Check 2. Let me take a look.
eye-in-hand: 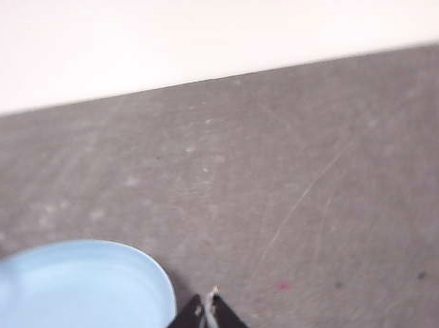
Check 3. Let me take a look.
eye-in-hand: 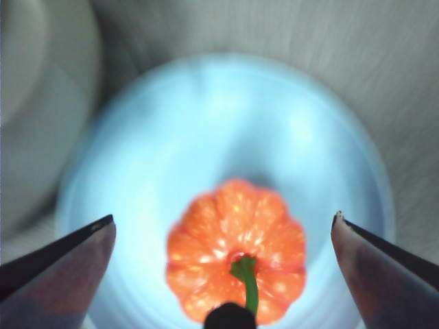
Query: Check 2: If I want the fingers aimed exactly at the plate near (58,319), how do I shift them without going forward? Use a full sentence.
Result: Lining the jaws up with the plate near (58,319) requires a translation of 0.108 m left and 0.106 m down.
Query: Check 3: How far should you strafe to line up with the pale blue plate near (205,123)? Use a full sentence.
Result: The arm's lateral step to align the jaws with the pale blue plate near (205,123) is 0.014 m left.
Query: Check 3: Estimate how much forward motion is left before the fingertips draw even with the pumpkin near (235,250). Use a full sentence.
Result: The forward distance from the fingertips along the tool axis to the pumpkin near (235,250) is 0.012 m.
